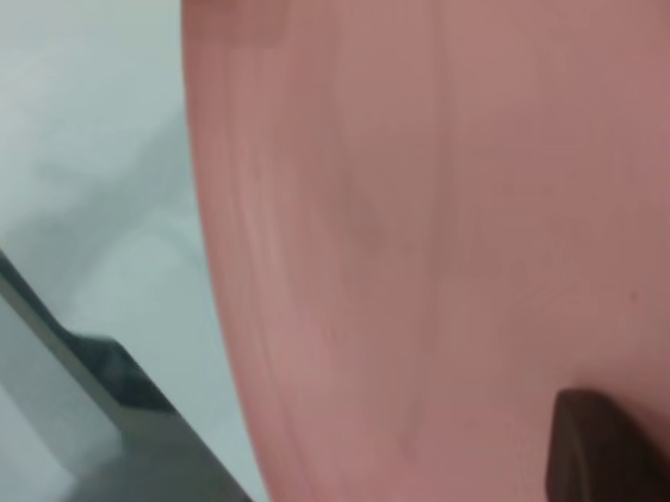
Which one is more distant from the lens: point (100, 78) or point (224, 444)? Point (100, 78), I'd say.
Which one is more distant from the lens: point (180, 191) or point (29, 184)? Point (29, 184), I'd say.
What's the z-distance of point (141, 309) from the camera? 48.6 centimeters.
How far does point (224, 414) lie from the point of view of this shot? Close to 42.3 centimeters.
